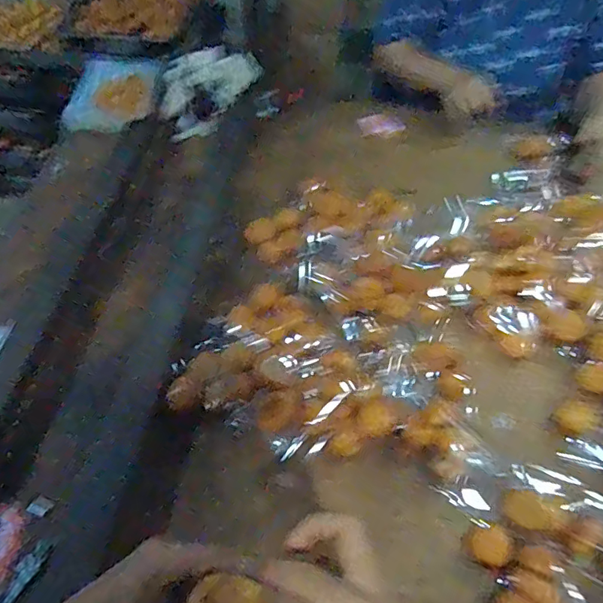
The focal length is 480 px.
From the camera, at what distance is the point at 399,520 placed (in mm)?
629

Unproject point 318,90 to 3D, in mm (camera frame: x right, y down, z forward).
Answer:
(38, -475, 1075)

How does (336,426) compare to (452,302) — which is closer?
(336,426)

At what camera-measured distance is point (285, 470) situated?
63.7 cm

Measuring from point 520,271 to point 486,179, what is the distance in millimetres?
340

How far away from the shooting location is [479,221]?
82.9 centimetres

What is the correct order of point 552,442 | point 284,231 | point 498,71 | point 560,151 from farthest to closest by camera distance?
1. point 498,71
2. point 560,151
3. point 284,231
4. point 552,442

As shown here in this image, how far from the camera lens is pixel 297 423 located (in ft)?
2.13

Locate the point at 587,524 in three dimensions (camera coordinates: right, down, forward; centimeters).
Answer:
(36.2, 28.1, 60.8)

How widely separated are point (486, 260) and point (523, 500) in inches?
14.19

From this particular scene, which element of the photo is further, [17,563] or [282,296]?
[282,296]

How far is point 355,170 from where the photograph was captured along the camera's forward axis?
109.2cm

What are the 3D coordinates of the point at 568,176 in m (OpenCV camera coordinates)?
(0.549, -0.257, 0.983)

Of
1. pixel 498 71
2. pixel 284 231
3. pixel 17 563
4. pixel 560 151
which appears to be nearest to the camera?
pixel 17 563

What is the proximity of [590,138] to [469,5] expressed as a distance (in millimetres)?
409

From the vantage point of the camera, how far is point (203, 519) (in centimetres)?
62.2

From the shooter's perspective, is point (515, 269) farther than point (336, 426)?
Yes

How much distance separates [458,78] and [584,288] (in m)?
0.55

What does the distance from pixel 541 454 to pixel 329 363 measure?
0.33 metres

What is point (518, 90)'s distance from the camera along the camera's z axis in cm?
104.9

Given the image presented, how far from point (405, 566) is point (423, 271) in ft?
1.38

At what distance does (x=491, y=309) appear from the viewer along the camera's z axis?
0.78m

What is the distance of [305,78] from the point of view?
3.462 ft
